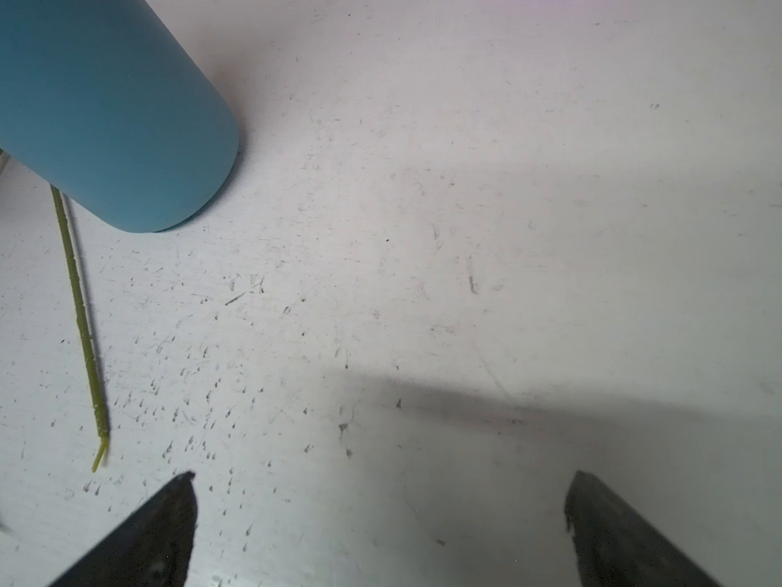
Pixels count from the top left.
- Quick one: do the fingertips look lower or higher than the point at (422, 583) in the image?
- Higher
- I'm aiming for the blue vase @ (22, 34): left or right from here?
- Left
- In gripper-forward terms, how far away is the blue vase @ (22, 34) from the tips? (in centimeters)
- 10 cm
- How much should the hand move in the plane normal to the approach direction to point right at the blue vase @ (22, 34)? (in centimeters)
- Left by 13 cm, up by 10 cm
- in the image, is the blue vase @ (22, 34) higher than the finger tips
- Yes
